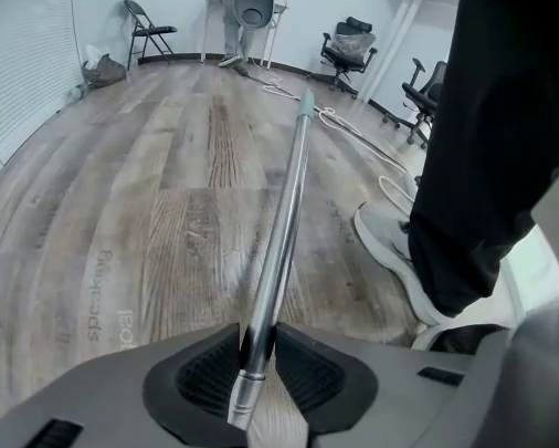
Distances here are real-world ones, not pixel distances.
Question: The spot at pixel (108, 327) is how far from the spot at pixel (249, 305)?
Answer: About 17.1 centimeters.

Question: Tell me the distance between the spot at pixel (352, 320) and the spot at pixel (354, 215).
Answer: About 20.5 centimeters.

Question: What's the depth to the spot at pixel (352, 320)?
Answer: About 20.5 centimeters.

